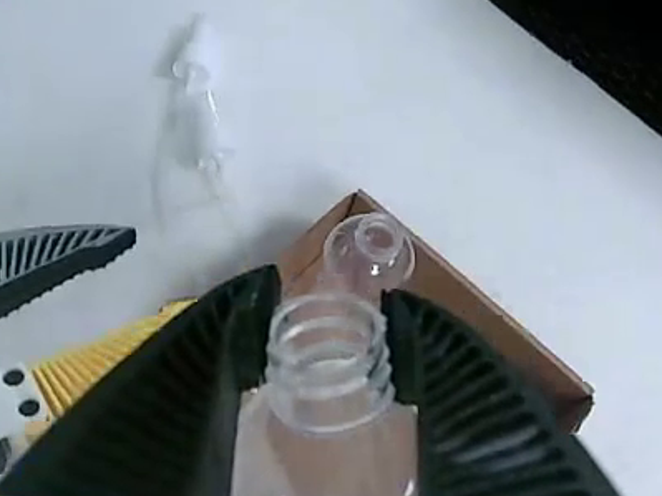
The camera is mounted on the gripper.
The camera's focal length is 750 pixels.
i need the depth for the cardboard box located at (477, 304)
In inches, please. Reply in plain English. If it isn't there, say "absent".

I'd say 16.0 inches.

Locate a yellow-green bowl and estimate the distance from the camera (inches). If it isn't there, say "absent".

absent

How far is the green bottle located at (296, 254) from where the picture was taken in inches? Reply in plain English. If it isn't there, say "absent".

absent

